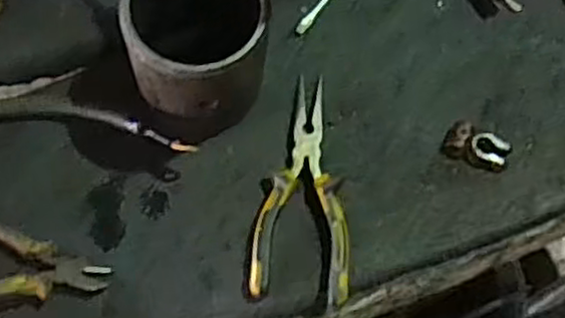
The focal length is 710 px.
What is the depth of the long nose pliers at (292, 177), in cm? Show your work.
Edge pixels: (320, 77), (251, 300)
Physical size across the line of sight ≈ 19.4 cm
Size in the image = √((320 − 251)² + (300 − 77)²) = 233 px
Depth = focal length × physical size ÷ size in the image = 710 × 19.4 ÷ 233 = 59.1 cm
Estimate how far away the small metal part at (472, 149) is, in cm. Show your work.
Edge pixels: (445, 134), (508, 160)
Physical size across the line of sight ≈ 5.8 cm
Size in the image = √((508 − 445)² + (160 − 134)²) = 68 px
Depth = focal length × physical size ÷ size in the image = 710 × 5.8 ÷ 68 = 60.6 cm
